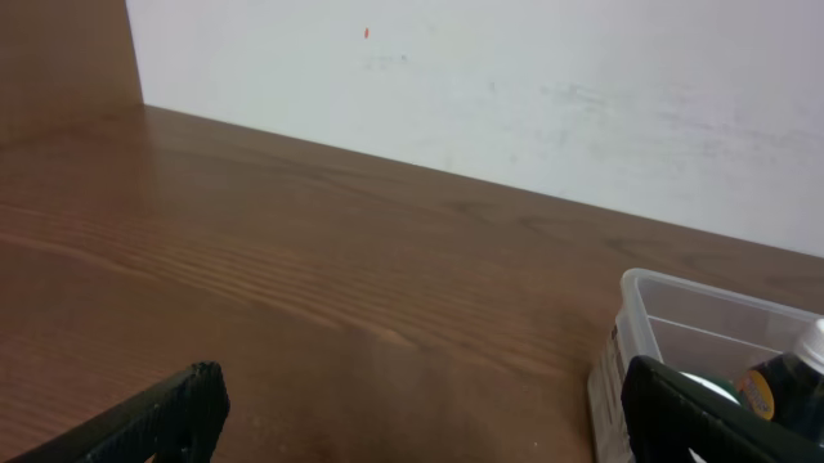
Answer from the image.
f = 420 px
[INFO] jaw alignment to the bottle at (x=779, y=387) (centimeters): right by 21.0, down by 11.2
